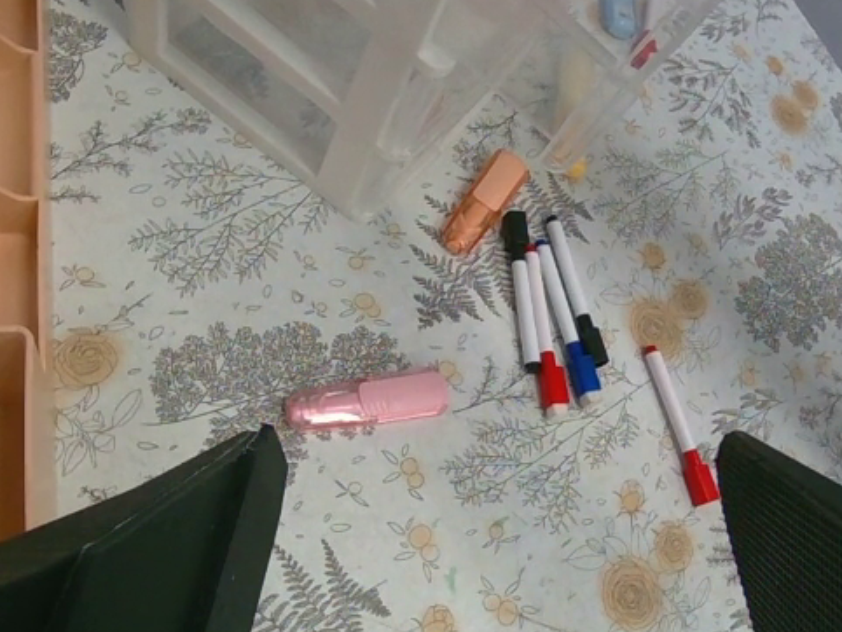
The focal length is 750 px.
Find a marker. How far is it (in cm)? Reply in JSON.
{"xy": [696, 472], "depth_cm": 46.3}
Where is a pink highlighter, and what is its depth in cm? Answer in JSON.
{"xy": [407, 397], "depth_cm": 39.8}
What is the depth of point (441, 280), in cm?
44.8
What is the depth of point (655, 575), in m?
0.435
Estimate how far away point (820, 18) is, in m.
0.729
